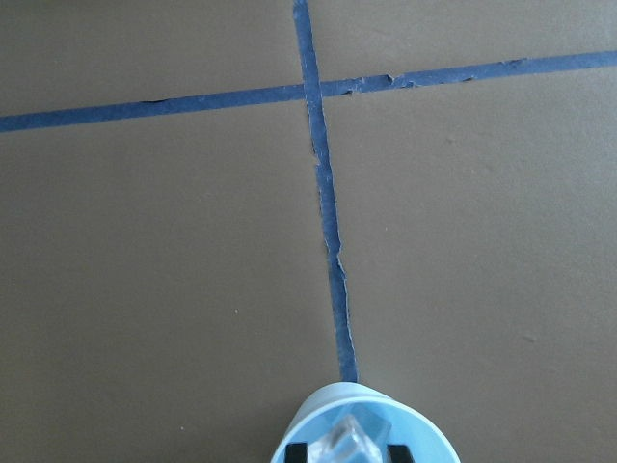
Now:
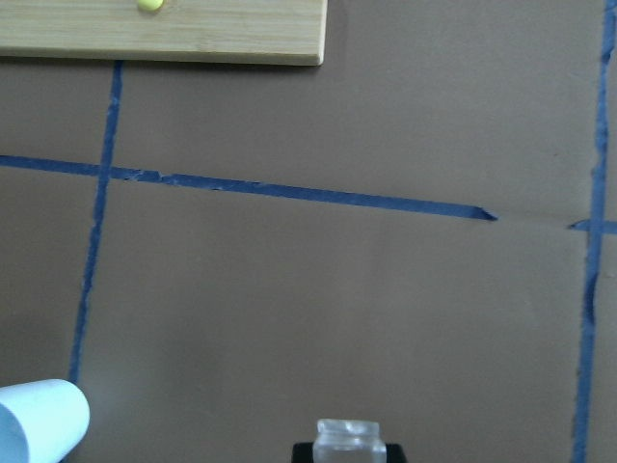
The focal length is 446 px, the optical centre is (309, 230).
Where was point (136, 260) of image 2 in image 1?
[392, 194]
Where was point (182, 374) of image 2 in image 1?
[502, 326]
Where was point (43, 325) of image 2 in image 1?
[287, 315]
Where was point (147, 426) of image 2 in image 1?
[476, 410]
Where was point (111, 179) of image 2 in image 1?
[325, 98]
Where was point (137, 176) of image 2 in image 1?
[359, 86]
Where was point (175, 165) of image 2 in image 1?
[406, 62]
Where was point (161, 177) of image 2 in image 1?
[392, 80]
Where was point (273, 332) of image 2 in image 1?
[598, 238]
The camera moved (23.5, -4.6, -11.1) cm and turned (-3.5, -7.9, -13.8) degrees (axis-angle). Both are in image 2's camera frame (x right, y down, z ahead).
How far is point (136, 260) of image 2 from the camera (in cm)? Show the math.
In image 1: (392, 194)
Lens distortion: small
With the camera's turn undone = (392, 194) rotated by (3.5, 7.9, 13.8) degrees = (468, 194)
Disparity in x = 468 - 136 = 332 px
Pixels from centre = 468 - 309 = 159 px
Depth = (focal length × move right - pixels from centre × move ahead) / disparity = (446 × 23.5 - 159 × (-11.1)) / 332 = (10481 - (-1764.9)) / 332 = 12245.9 / 332 = 36.9 cm
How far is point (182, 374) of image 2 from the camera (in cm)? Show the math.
In image 1: (502, 326)
Lens distortion: small
With the camera's turn undone = (502, 326) rotated by (3.5, 7.9, 13.8) degrees = (548, 357)
Disparity in x = 548 - 182 = 366 px
Pixels from centre = 548 - 309 = 239 px
Depth = (focal length × move right - pixels from centre × move ahead) / disparity = (446 × 23.5 - 239 × (-11.1)) / 366 = (10481 - (-2652.9)) / 366 = 13133.9 / 366 = 35.9 cm
